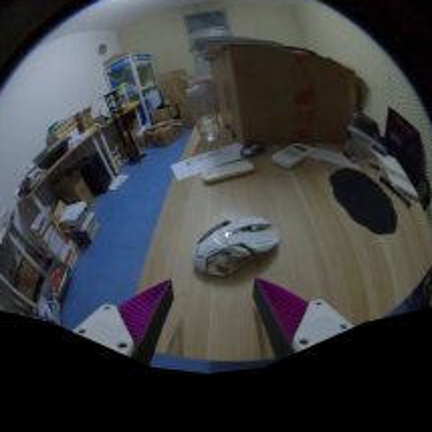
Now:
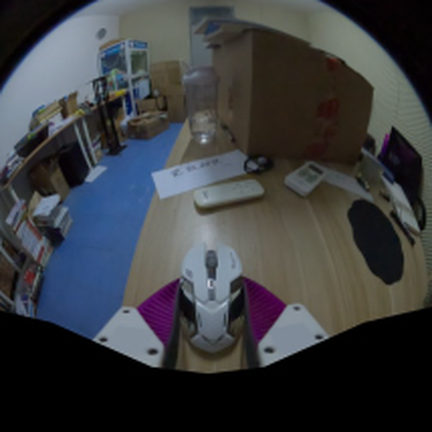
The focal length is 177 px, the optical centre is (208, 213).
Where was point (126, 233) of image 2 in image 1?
[151, 231]
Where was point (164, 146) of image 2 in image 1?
[181, 151]
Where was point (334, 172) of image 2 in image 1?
[320, 150]
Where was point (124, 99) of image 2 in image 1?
[137, 111]
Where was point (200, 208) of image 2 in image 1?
[206, 182]
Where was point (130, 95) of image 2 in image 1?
[142, 107]
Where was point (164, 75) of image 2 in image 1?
[173, 85]
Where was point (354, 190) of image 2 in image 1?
[338, 162]
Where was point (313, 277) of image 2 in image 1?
[292, 220]
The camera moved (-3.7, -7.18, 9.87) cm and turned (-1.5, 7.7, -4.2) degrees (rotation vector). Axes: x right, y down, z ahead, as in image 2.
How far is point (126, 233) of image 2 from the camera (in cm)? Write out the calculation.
Same point in image 1: (151, 231)
Lens distortion: too large to triangulate
Depth by eye ≈ 113.7 cm
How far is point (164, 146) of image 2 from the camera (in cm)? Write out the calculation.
Same point in image 1: (181, 151)
Lens distortion: too large to triangulate
Depth by eye ≈ 203.7 cm
